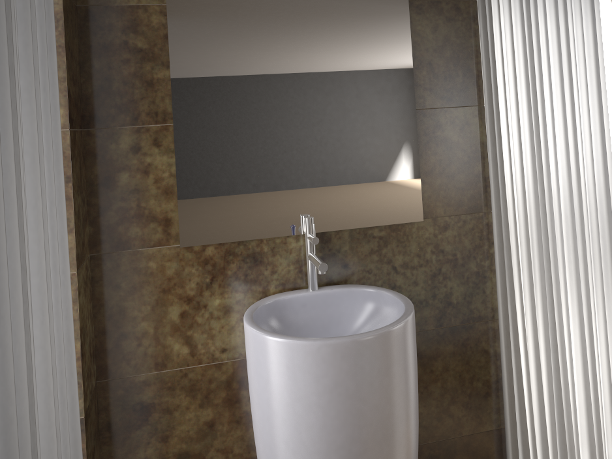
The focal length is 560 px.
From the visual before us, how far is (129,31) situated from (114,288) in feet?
2.44

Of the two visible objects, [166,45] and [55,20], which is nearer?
[55,20]

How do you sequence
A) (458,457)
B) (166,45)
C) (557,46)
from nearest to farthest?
(166,45) < (557,46) < (458,457)

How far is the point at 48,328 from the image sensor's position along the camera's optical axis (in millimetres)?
963

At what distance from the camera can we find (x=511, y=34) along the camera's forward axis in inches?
70.1

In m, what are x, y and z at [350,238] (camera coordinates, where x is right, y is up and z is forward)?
(0.14, -0.03, 1.82)

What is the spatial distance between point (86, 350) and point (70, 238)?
1.03 ft

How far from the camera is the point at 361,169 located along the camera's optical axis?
178 cm

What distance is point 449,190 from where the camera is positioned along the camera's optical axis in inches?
73.5

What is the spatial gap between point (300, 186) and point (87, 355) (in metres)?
0.73

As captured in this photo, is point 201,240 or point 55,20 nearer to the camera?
point 55,20

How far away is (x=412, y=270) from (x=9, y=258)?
4.39 feet

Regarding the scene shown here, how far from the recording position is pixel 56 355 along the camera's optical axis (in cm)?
107

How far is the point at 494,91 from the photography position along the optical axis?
1805mm

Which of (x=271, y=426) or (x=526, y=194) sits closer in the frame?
(x=271, y=426)

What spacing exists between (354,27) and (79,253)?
1028mm

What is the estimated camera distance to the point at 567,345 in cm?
202

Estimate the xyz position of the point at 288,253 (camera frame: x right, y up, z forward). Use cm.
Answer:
(-5, -7, 179)

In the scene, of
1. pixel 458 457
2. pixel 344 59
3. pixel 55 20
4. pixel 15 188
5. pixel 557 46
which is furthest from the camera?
pixel 458 457

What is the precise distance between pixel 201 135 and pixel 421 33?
2.57 feet

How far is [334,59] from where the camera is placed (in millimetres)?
1705

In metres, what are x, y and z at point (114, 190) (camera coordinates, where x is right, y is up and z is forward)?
(-0.55, 0.11, 1.64)

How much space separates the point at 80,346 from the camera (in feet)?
4.93
